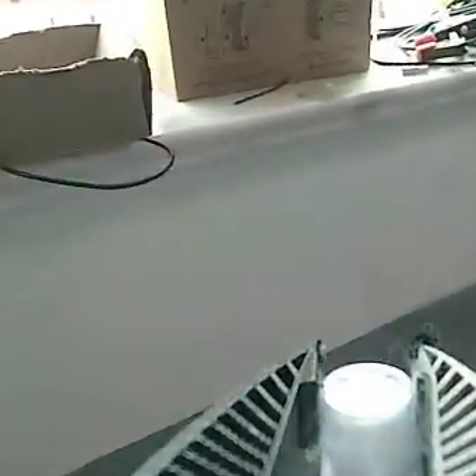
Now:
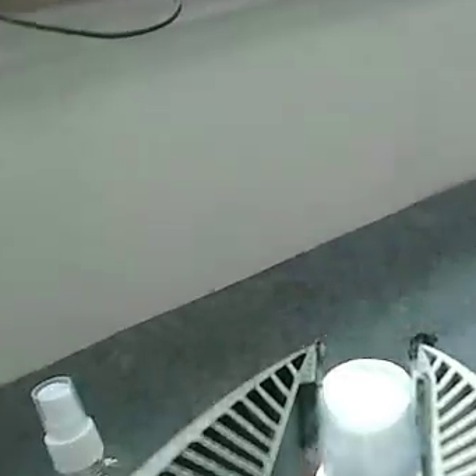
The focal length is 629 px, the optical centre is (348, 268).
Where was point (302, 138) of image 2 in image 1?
[279, 266]
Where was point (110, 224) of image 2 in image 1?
[95, 349]
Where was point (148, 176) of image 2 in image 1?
[134, 304]
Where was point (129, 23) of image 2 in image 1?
[126, 173]
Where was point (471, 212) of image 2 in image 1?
[438, 332]
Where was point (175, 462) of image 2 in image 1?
on the gripper
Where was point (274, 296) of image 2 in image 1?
hidden
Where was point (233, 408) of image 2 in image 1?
on the gripper
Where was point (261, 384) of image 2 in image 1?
on the gripper
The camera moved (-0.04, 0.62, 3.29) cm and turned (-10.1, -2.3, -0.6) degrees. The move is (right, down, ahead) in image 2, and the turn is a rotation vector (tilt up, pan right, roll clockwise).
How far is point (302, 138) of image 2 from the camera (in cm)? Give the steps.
Same point in image 1: (279, 266)
Lens distortion: small
Without the rotation = (279, 266) rotated by (10.1, 2.3, 0.6) degrees = (304, 153)
Parallax in y = 153 - 138 = 15 px
Pixels from centre = 153 - 268 = -115 px
Depth = (focal length · move down - pixels from centre · move ahead) / parallax = (629 · 0.62 - (-115) · 3.29) / 15 = (389.98 - (-378.35)) / 15 = 768.33 / 15 = 51.2 cm
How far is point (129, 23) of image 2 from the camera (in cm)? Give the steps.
Same point in image 1: (126, 173)
Lens distortion: small
Without the rotation = (126, 173) rotated by (10.1, 2.3, 0.6) degrees = (147, 55)
Parallax in y = 55 - 23 = 32 px
Pixels from centre = 55 - 268 = -213 px
Depth = (focal length · move down - pixels from centre · move ahead) / parallax = (629 · 0.62 - (-213) · 3.29) / 32 = (389.98 - (-700.77)) / 32 = 1090.75 / 32 = 34.1 cm
